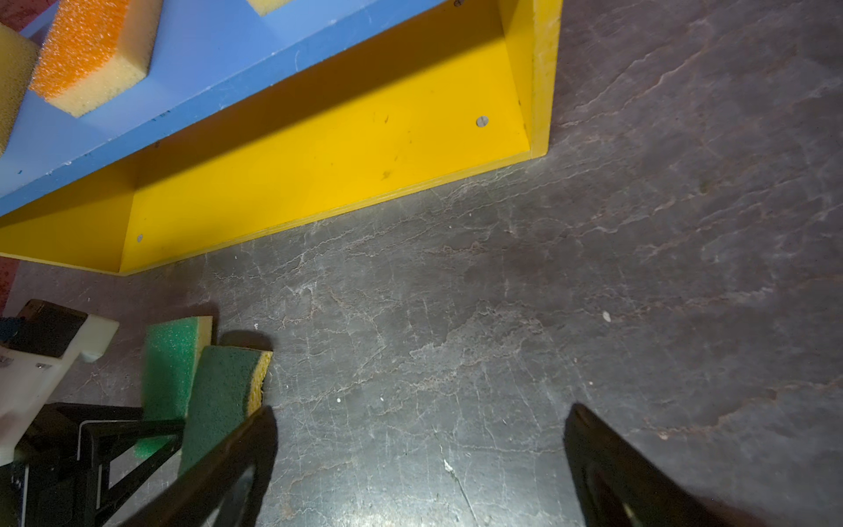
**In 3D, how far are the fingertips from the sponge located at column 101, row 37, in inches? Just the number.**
9.7

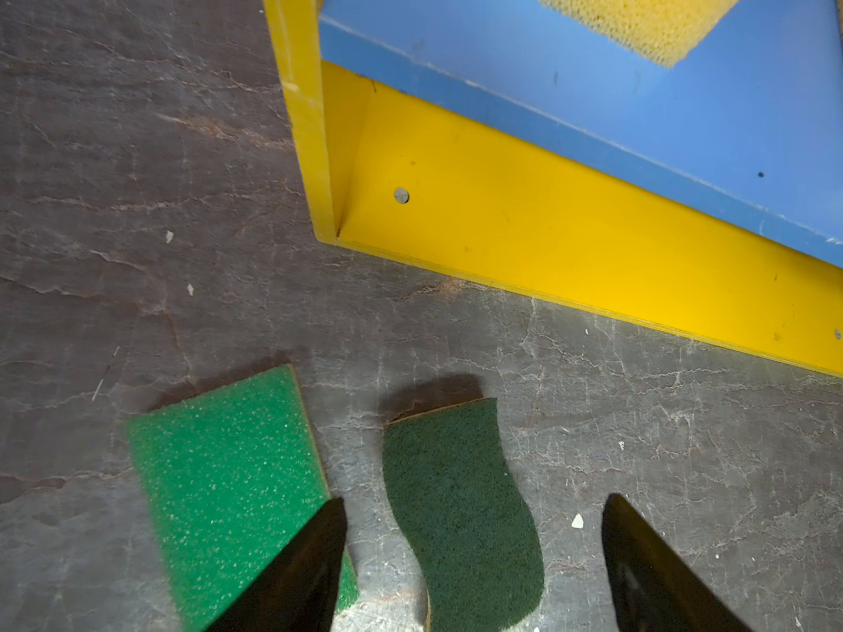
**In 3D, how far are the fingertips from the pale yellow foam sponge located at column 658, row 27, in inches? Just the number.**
5.8

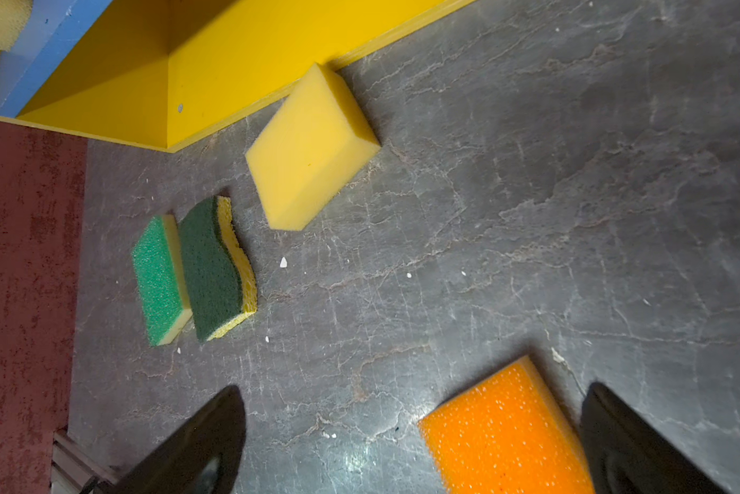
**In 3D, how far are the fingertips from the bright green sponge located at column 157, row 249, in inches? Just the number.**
15.6

